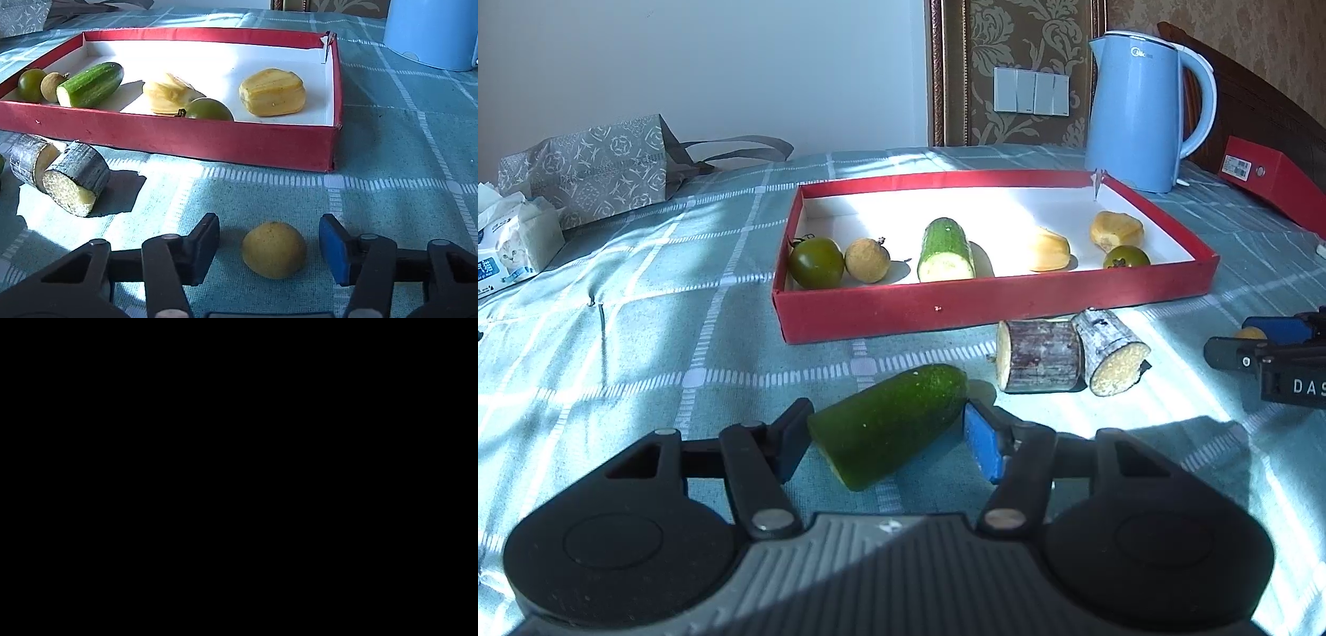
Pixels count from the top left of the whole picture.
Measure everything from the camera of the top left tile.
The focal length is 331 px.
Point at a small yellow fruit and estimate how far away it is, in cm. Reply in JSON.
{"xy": [275, 248], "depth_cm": 13.9}
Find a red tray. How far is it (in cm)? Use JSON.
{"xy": [228, 142], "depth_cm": 20.3}
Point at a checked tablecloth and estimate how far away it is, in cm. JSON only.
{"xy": [471, 202], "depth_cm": 19.2}
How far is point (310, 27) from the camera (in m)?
0.517
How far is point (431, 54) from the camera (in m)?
0.400
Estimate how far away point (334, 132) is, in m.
0.192
